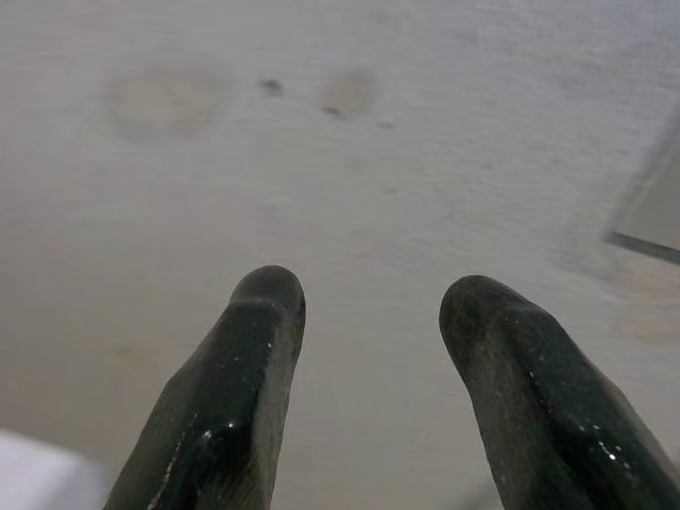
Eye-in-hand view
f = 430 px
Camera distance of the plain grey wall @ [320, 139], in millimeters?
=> 220 mm
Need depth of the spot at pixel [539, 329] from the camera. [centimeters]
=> 7.2 cm
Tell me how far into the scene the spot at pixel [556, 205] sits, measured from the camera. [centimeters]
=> 21.0 cm
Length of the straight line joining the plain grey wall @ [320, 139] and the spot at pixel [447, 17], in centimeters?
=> 7.9 cm
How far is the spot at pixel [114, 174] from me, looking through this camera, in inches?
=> 9.9 in
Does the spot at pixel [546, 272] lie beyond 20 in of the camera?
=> no
